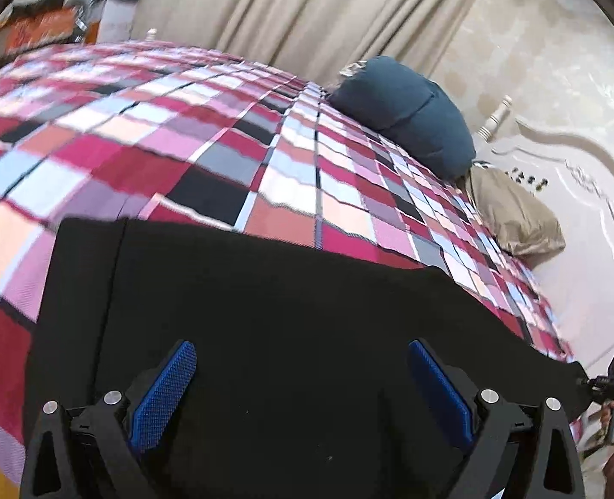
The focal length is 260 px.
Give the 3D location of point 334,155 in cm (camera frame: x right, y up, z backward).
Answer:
(4.7, 16.0, -42.5)

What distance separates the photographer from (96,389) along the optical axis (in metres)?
0.07

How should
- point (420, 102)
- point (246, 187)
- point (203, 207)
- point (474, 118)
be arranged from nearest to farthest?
point (203, 207) → point (246, 187) → point (420, 102) → point (474, 118)

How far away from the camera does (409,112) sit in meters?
0.70

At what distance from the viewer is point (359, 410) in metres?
0.11

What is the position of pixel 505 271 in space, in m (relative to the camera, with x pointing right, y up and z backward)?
(0.492, -0.044, -0.514)

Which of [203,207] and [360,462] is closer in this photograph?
[360,462]

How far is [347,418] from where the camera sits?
10.7cm

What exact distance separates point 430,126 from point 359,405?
2.771 ft

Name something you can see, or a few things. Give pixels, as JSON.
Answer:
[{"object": "black cloth pants", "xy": [299, 323]}]

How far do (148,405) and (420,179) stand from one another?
0.70 meters

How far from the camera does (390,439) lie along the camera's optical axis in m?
0.10

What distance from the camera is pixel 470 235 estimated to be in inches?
21.30

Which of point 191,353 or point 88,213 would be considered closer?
point 191,353

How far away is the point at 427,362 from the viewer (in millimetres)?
86

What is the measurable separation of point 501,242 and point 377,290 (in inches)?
27.21

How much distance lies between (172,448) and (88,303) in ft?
0.27

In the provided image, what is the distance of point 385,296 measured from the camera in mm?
172
